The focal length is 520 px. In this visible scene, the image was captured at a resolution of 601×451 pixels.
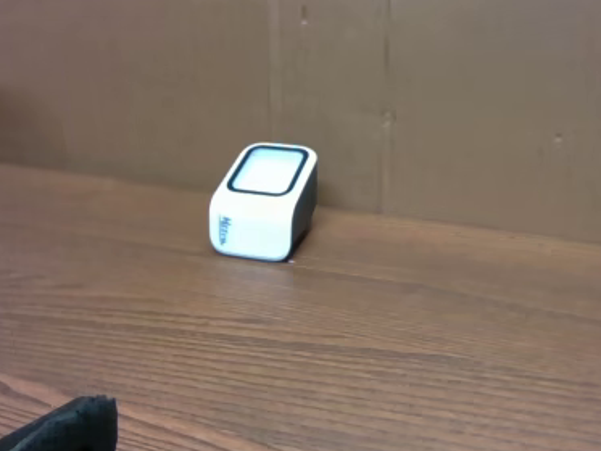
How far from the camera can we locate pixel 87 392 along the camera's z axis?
0.377 metres

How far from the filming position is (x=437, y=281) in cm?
49.4

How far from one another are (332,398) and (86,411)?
11.23 inches

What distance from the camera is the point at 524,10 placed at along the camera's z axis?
0.498 metres

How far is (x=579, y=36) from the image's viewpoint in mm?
487

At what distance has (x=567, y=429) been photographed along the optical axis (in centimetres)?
31.7

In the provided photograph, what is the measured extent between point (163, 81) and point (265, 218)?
29.2 centimetres

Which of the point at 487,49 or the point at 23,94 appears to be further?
the point at 23,94

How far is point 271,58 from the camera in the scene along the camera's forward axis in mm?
630

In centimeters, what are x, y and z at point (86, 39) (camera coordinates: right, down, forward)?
(-27.8, -24.4, 72.8)

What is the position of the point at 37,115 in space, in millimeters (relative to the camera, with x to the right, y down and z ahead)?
(-379, -161, 815)

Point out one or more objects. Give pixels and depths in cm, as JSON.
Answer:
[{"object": "scanner", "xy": [265, 202], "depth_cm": 52.6}]

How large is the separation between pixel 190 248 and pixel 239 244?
6.3cm

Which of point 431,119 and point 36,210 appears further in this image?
point 36,210

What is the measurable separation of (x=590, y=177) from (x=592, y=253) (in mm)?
82

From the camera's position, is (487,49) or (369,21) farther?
(369,21)

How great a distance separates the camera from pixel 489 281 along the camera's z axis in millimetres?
490

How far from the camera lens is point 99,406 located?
0.096 m
